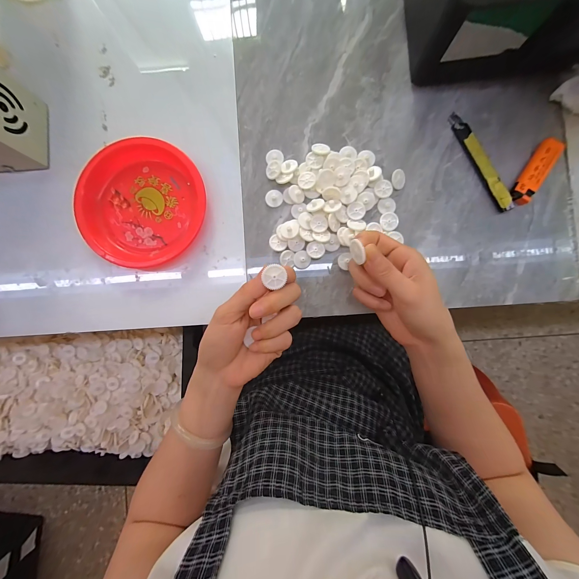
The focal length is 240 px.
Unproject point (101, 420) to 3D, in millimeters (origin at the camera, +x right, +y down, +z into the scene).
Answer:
(-318, 222, 413)

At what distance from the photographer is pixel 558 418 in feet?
3.376

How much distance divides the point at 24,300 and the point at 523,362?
5.105 feet

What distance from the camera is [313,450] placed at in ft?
0.783

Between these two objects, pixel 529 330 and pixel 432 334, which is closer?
pixel 432 334

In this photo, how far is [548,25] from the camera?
0.242 m

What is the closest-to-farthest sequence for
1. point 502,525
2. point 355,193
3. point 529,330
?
1. point 502,525
2. point 355,193
3. point 529,330

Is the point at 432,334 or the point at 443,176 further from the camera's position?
the point at 443,176

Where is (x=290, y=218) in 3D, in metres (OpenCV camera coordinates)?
(0.001, -0.088, 0.302)

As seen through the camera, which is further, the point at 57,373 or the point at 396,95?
the point at 57,373

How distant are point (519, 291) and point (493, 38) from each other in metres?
0.269

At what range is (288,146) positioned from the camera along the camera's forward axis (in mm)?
306

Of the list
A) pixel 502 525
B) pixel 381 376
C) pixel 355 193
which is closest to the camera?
pixel 502 525

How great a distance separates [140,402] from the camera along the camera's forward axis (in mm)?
424

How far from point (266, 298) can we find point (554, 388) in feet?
4.784

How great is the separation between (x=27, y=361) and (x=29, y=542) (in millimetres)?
1228

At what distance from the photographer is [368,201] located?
0.292 m

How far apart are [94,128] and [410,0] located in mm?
423

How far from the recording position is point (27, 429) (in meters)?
0.429

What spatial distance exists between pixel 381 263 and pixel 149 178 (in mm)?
296

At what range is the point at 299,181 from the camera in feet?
0.971

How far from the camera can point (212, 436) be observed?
24.3 cm

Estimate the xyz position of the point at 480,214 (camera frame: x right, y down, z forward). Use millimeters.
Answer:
(234, -91, 299)
